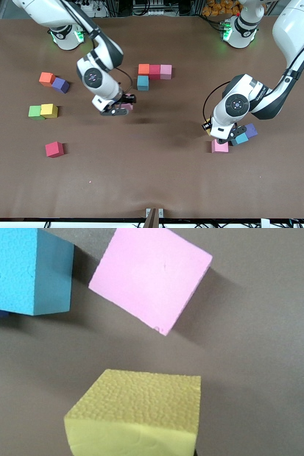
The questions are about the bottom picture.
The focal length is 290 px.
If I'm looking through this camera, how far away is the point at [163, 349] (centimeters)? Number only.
25.9

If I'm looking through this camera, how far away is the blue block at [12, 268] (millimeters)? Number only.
203

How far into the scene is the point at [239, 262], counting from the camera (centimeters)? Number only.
23.9

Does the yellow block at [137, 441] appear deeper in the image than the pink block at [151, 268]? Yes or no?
No.

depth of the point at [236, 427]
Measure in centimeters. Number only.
26.1

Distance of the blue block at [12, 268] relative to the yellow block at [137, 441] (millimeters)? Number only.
154

